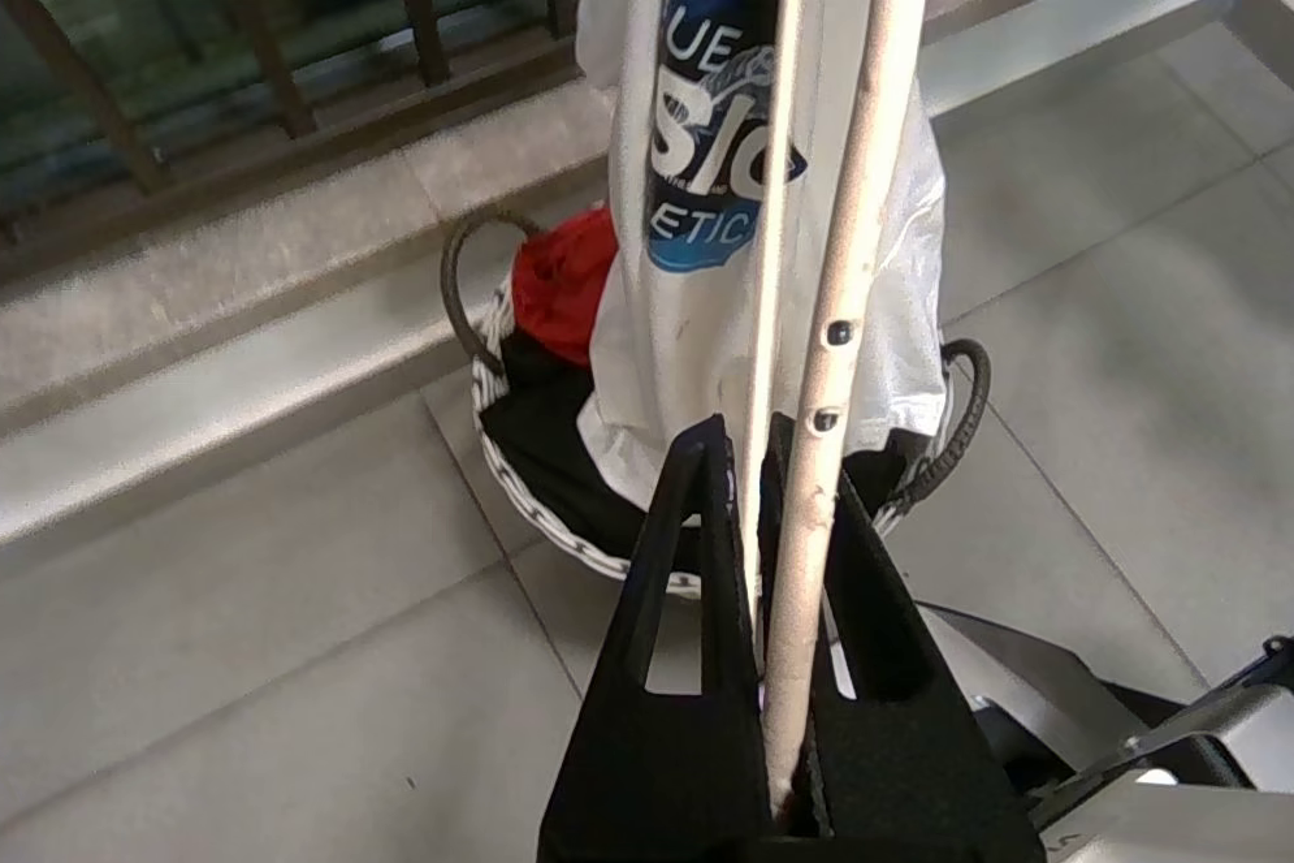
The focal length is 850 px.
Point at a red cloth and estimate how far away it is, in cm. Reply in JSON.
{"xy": [562, 262], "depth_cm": 68.3}
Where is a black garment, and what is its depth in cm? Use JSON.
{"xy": [528, 421], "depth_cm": 64.9}
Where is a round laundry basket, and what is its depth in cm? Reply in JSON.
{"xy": [926, 473], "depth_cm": 60.4}
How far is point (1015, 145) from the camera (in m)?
1.166
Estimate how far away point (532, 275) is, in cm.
68.5
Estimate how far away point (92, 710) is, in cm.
86.9
